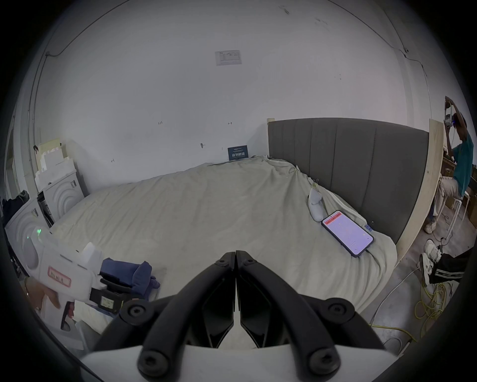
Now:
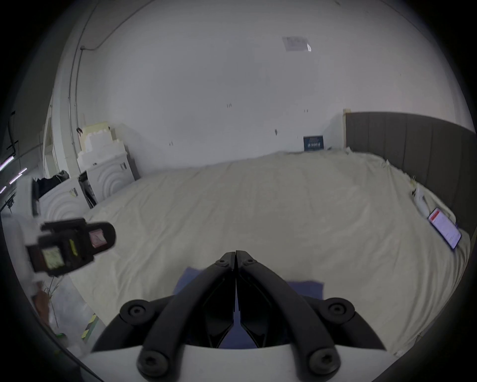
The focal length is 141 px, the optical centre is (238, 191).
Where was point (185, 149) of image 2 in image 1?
[125, 165]
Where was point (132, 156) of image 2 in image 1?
[81, 174]
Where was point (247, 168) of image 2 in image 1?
[169, 183]
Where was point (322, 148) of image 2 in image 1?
[246, 156]
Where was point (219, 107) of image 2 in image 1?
[152, 125]
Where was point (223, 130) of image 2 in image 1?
[156, 147]
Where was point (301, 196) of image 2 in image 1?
[194, 207]
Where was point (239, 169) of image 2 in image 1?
[163, 184]
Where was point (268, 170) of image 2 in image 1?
[184, 184]
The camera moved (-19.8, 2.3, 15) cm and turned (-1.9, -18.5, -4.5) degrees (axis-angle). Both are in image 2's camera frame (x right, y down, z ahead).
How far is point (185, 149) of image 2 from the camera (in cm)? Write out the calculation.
In image 1: (125, 165)
Lens distortion: too large to triangulate
Estimated depth ≈ 123.4 cm
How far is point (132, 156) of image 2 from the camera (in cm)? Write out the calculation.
In image 1: (81, 174)
Lens distortion: too large to triangulate
Estimated depth ≈ 137.5 cm
